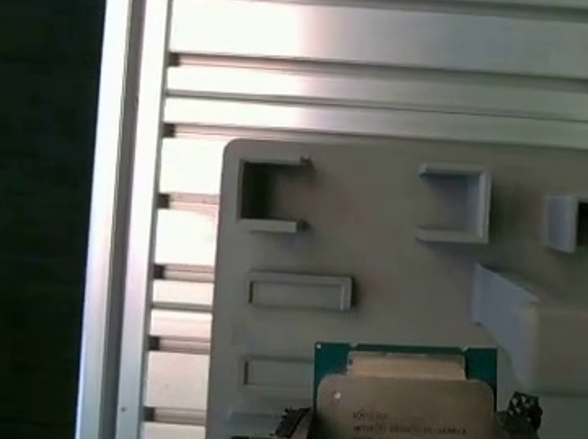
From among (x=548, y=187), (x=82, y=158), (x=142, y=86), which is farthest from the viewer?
(x=82, y=158)

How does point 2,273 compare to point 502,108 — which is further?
point 2,273

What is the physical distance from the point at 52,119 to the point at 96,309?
3.100ft

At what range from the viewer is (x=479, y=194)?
0.31 m

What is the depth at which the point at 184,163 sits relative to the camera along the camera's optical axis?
1.210ft

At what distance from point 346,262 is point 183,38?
15.5 cm

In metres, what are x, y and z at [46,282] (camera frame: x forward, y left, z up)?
(1.235, 0.447, -0.112)

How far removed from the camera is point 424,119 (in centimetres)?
35.2

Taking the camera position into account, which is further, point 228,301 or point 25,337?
point 25,337

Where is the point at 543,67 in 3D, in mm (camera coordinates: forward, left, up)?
(343, -139, 85)

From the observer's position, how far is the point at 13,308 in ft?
4.08

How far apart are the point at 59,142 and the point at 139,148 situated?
0.93 metres

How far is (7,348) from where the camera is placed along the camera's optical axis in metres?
1.25

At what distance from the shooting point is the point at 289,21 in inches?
14.12

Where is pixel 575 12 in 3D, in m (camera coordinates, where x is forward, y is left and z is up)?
(0.340, -0.157, 0.116)

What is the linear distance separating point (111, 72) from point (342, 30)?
132 mm

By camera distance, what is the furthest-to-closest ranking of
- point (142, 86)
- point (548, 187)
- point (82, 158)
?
point (82, 158) > point (142, 86) > point (548, 187)

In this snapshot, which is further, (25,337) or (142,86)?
(25,337)

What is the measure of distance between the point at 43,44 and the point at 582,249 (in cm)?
113.7

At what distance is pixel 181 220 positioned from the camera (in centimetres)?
37.0

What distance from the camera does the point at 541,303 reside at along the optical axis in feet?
0.70

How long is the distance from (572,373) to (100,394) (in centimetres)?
26.6

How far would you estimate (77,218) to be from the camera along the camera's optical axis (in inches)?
48.27
